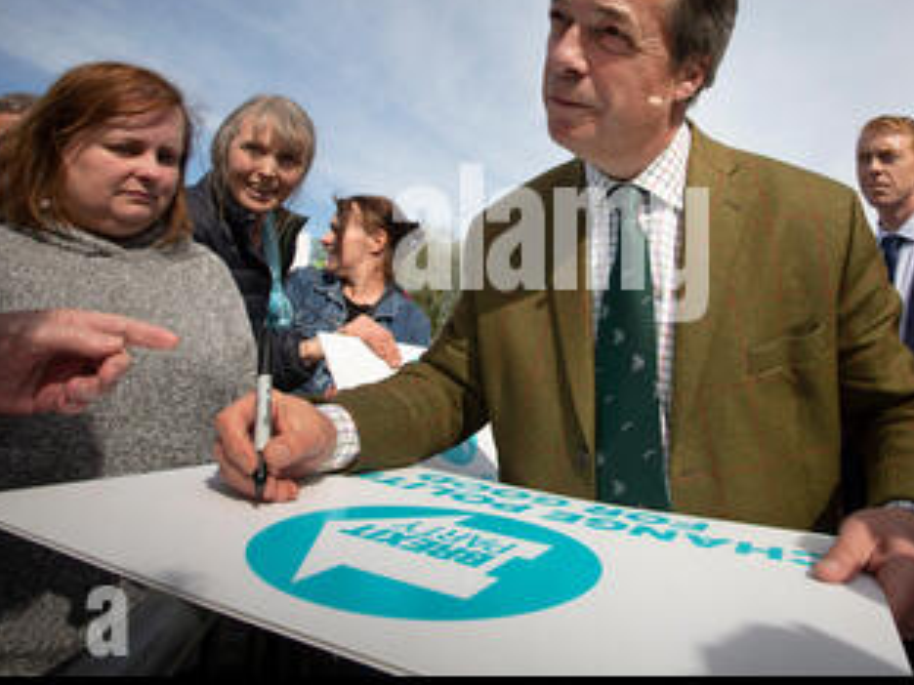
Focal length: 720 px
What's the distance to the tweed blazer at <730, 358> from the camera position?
Around 0.700 meters.
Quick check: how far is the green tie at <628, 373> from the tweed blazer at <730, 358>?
Straight line: 0.100 meters.
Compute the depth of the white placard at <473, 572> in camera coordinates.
Around 0.476 meters.
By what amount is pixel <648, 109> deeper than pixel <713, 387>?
My estimate is 0.111 meters.
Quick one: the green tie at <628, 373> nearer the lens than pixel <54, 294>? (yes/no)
Yes
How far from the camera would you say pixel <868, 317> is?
It's 0.709 meters away.
